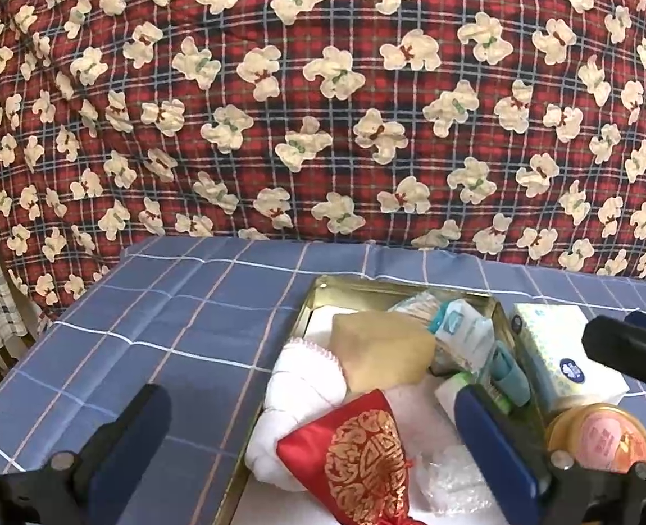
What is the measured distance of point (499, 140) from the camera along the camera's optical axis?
16.02 inches

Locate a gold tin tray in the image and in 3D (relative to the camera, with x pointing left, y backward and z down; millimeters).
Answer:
(316,293), at (7, -347, 32)

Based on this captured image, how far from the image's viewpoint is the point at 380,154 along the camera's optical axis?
1.441 ft

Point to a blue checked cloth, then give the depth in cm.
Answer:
(142,310), 36.4 cm

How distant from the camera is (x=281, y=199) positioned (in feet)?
1.619

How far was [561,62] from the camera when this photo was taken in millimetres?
329

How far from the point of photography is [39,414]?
21.3 cm

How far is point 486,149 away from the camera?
1.369ft

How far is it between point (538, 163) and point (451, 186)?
0.145 metres

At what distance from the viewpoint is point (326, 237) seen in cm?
52.6

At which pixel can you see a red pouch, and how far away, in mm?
(367, 473), 151 mm

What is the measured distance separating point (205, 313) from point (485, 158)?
1.361ft

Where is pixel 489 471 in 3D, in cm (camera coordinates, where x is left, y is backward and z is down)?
(-4.7, -7.4, 5.7)

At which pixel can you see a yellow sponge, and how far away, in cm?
(383,355), 22.5 cm

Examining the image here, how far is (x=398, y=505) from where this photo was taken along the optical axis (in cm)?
14.7

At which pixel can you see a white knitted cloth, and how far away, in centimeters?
(291, 389), 20.3 centimeters

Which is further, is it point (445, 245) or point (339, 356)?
point (445, 245)

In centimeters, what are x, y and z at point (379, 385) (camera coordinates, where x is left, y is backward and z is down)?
(-3.9, -22.0, 8.3)

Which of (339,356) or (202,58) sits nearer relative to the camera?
(339,356)

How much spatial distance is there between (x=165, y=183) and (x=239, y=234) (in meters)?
0.152

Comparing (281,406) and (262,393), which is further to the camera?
(262,393)

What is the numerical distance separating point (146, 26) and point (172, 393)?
486 millimetres
